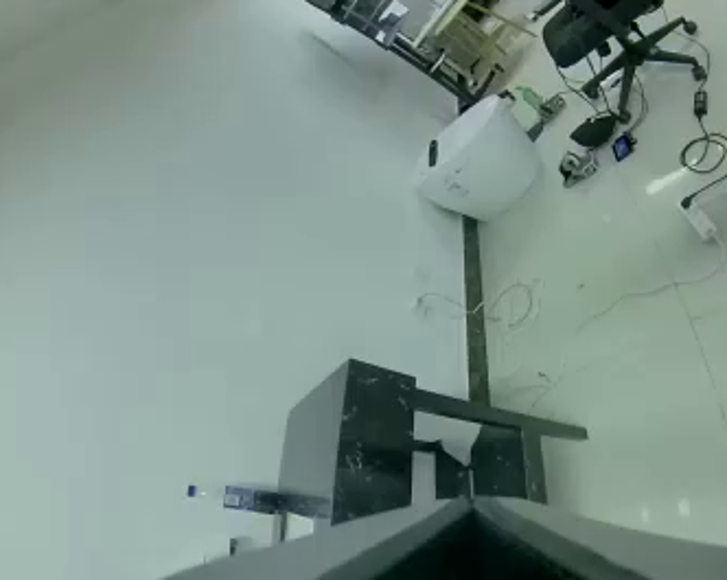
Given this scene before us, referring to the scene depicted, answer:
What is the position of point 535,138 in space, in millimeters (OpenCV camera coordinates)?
(1130, -1112, 2035)

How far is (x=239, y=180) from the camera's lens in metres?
1.674

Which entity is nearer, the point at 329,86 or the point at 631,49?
the point at 631,49

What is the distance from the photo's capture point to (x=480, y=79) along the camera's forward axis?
326.4cm

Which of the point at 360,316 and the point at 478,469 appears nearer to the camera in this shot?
the point at 478,469

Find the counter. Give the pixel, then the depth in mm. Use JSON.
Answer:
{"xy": [377, 432], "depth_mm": 688}

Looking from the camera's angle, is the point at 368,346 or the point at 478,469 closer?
the point at 478,469

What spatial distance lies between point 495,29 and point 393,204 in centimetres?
282.5

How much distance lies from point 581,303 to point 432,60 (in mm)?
3126

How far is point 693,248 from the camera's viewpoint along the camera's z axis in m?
0.833

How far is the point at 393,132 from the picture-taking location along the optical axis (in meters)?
2.538

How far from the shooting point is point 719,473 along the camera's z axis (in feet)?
1.644

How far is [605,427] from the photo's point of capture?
93.2 centimetres

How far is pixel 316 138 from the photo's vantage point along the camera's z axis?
2092 millimetres

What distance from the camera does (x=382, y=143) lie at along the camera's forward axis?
238.6 cm

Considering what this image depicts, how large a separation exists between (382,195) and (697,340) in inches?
71.82

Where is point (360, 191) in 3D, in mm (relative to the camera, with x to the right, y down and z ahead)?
(-33, -584, 2003)

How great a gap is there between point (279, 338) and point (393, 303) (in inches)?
23.35
